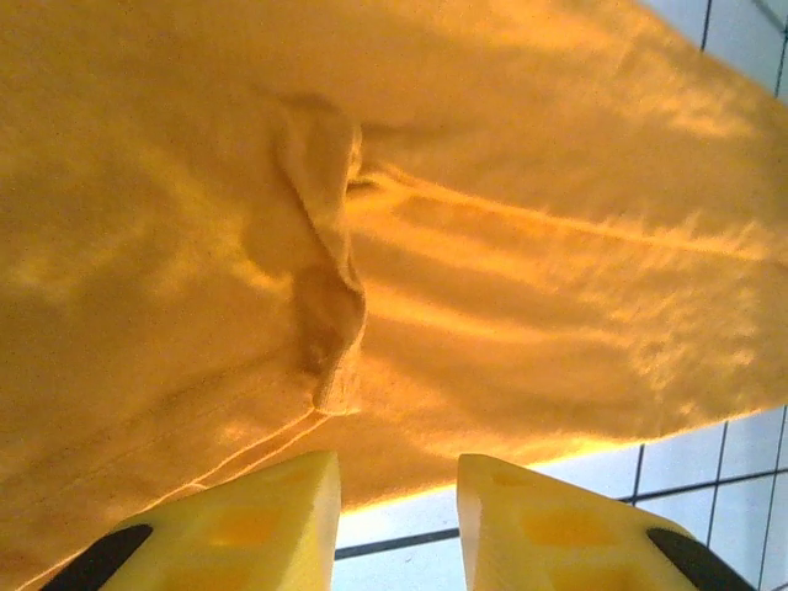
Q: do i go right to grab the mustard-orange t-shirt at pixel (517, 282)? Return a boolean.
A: true
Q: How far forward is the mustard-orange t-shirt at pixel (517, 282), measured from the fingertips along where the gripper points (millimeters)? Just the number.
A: 107
